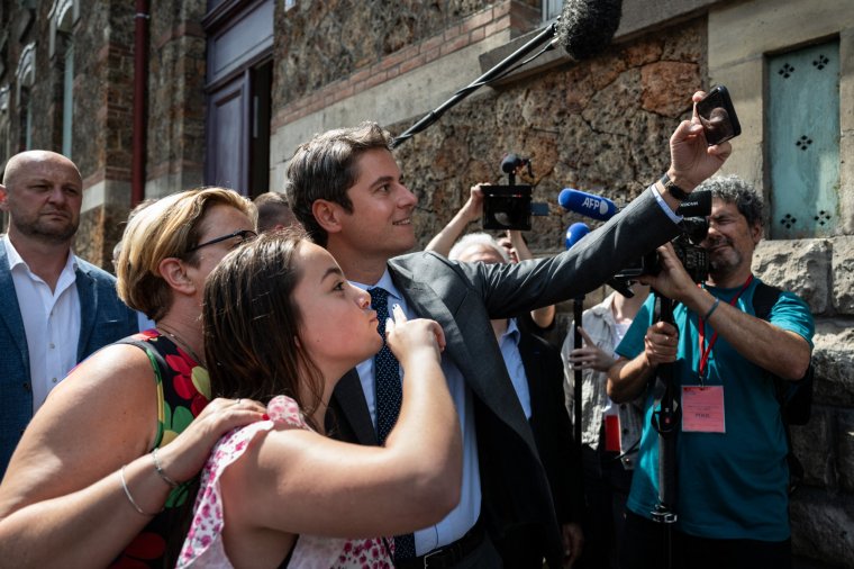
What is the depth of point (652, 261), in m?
2.197
